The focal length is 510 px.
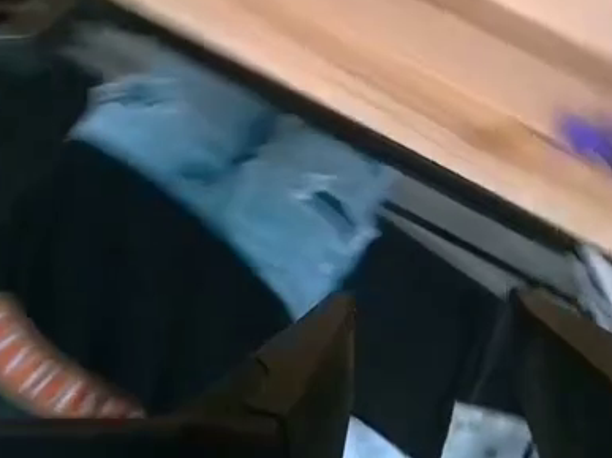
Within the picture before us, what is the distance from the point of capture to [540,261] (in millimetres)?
256

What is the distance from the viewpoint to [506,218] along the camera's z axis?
0.24 metres

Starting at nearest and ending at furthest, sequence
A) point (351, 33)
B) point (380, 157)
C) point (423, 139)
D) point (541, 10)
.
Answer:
point (541, 10), point (351, 33), point (423, 139), point (380, 157)

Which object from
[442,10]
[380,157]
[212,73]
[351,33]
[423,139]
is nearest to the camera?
[442,10]

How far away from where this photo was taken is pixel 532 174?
0.21 m

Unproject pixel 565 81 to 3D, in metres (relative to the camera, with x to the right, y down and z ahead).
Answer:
(0.090, -0.052, 0.166)

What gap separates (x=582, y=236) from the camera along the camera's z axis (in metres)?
0.22

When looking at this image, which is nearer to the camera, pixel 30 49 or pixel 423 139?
pixel 423 139

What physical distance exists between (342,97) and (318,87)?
1.3cm

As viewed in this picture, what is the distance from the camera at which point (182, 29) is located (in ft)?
0.92

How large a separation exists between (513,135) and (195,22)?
16.8 centimetres

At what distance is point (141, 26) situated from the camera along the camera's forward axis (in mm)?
295

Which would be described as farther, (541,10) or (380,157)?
(380,157)

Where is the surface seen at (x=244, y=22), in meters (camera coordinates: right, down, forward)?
(-0.028, -0.096, 0.246)

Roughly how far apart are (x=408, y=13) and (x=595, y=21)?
0.07m

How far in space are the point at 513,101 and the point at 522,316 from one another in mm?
123

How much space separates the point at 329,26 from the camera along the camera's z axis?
21.3 cm

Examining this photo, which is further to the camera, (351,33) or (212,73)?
(212,73)

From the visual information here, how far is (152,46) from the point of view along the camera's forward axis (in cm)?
30.3

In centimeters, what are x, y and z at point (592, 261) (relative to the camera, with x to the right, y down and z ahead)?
(13.6, 1.6, 22.7)

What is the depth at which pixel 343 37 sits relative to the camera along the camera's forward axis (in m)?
0.21

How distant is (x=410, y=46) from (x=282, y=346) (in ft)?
0.51

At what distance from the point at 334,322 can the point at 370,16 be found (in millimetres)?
148
